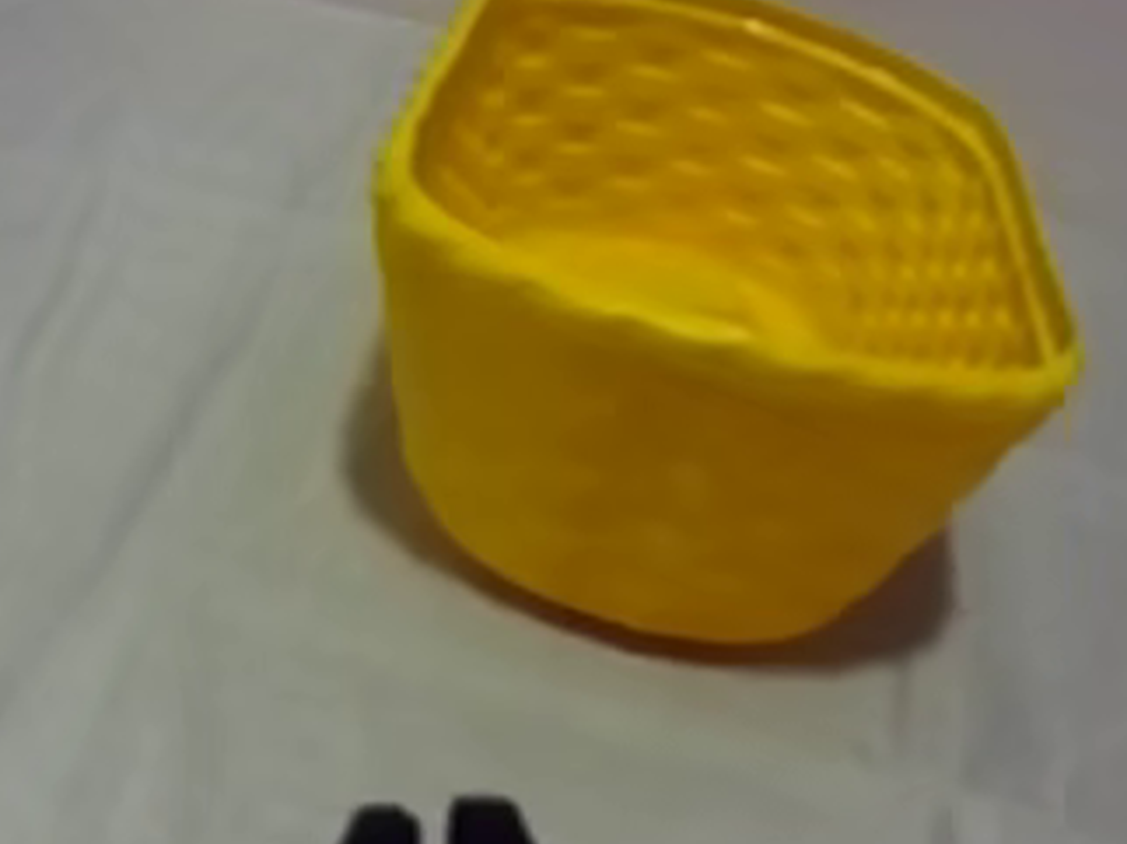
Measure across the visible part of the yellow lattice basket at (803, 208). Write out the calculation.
Physical size ≈ 15.7 cm
Edge pixels: (380, 193), (1017, 438)
Size in pixels = √((1017 - 380)² + (438 - 193)²) = 682 px
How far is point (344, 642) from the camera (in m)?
0.343
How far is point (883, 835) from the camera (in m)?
0.335
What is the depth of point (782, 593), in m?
0.345
